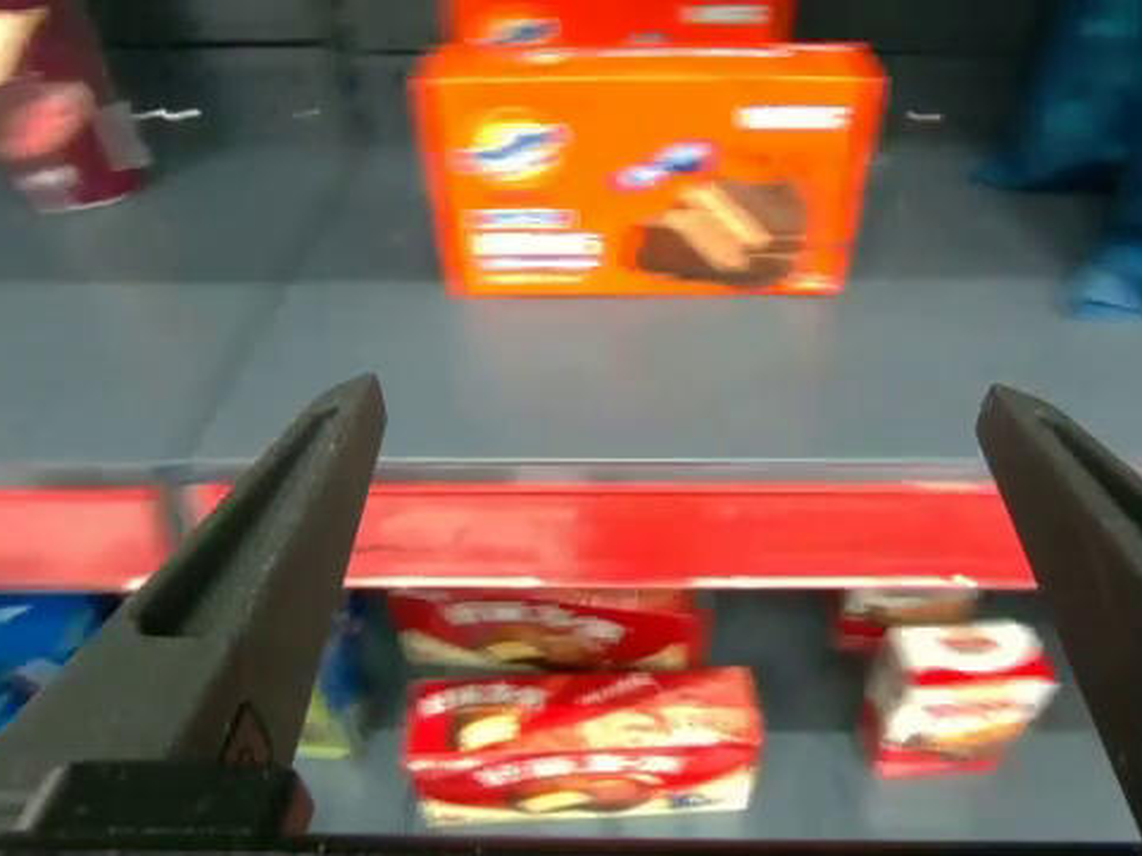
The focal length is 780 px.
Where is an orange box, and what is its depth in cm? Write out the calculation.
Position in the image: (641, 167)
Edges: (427, 171), (864, 171)
Span in pixels = 864 − 427 = 437 px
Actual span ≈ 18.1 cm
Depth = focal length × actual span / span in pixels = 780 × 18.1 / 437 = 32.3 cm
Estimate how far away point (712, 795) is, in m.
0.528
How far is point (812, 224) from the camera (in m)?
0.343
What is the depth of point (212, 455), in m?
0.286
